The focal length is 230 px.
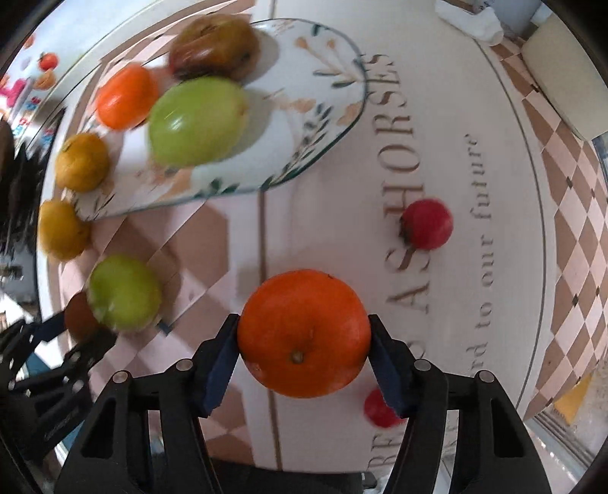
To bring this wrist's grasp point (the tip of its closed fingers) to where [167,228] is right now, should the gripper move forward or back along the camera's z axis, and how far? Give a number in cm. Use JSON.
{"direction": "forward", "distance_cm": 2.1}

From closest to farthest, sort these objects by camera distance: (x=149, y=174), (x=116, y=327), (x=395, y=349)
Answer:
(x=395, y=349) → (x=116, y=327) → (x=149, y=174)

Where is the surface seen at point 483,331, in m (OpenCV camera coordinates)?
(0.129, 0.052, 0.123)

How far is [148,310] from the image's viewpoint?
0.397ft

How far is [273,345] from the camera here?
0.088 meters

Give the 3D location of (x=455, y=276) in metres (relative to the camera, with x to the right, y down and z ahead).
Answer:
(0.098, 0.011, 0.127)

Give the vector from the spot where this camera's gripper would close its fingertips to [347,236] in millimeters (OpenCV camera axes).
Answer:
(25, -49, 6)

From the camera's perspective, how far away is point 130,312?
11.2cm

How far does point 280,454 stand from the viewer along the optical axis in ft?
0.464

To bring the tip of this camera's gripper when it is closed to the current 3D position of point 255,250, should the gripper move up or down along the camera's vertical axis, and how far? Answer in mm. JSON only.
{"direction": "up", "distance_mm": 41}

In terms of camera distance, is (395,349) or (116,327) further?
(116,327)

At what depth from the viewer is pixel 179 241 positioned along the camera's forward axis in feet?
0.488

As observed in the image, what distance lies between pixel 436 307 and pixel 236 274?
129 millimetres

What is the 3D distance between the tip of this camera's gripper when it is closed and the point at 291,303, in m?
0.042

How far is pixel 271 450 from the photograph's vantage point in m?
0.142

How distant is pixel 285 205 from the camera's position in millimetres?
139

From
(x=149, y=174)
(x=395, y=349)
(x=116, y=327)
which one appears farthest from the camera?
(x=149, y=174)

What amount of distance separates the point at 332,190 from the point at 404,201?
4.5 cm

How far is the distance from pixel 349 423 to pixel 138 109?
0.287 metres

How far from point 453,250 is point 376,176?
68 mm

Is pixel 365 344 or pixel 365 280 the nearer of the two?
pixel 365 344

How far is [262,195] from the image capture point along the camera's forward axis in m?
0.141

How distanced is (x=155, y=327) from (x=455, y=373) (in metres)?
0.228

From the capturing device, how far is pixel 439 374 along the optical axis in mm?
64

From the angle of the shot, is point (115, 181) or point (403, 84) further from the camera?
point (115, 181)

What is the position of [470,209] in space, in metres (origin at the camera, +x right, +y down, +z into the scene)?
(0.112, -0.032, 0.125)

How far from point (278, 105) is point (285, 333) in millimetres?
138
